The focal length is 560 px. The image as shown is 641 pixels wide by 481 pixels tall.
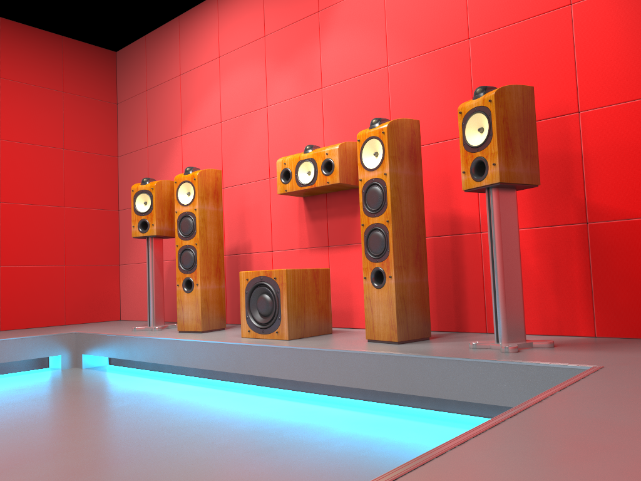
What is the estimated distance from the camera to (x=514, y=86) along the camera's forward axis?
2202mm

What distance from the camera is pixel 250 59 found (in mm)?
3956

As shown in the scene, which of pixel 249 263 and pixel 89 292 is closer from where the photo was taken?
pixel 249 263

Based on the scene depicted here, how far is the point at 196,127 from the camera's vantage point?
4353 millimetres

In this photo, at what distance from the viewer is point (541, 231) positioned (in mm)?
2585

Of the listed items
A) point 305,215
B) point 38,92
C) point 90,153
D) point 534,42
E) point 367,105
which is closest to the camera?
point 534,42

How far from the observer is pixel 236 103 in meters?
4.05

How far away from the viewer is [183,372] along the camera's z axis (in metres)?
3.40

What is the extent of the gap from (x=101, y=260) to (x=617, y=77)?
13.8 ft

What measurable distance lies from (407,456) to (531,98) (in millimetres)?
1471

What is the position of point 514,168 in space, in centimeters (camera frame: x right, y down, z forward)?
(76, -28, 216)

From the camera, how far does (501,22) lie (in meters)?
2.74

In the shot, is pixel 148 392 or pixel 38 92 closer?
pixel 148 392

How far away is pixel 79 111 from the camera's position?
4.89 meters

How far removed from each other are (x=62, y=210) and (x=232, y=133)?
5.77 ft

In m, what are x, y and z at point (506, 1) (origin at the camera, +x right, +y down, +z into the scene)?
(0.91, -1.17, 2.73)

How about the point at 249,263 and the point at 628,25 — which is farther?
the point at 249,263

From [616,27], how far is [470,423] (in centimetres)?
178

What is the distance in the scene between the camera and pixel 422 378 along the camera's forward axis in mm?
2081

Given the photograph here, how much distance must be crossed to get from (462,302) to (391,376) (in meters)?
0.83

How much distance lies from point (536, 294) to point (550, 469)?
73.5 inches

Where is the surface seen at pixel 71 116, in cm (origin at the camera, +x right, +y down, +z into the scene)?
(-217, -108, 483)

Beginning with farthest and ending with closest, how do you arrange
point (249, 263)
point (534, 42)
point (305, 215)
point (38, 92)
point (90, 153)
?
point (90, 153), point (38, 92), point (249, 263), point (305, 215), point (534, 42)
